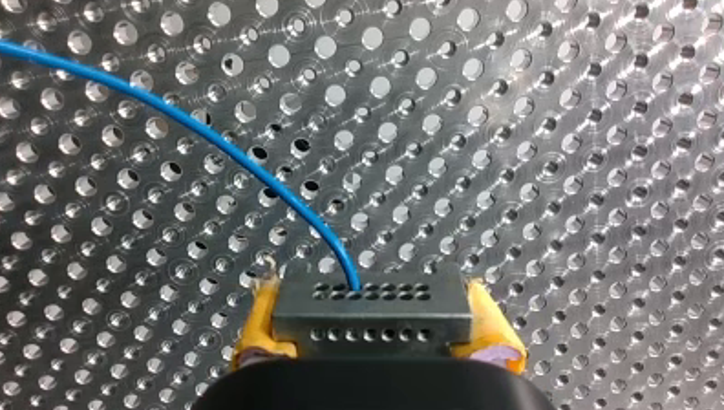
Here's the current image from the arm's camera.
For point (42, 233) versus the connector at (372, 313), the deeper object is point (42, 233).
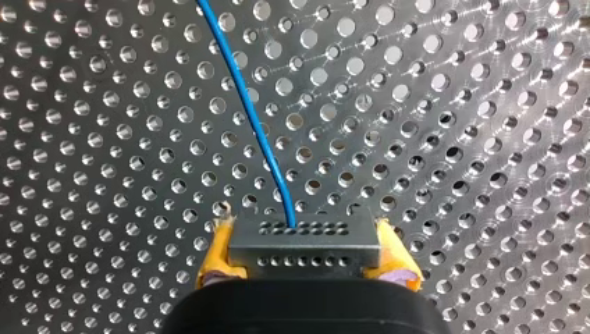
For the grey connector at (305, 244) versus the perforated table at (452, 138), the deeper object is the perforated table.
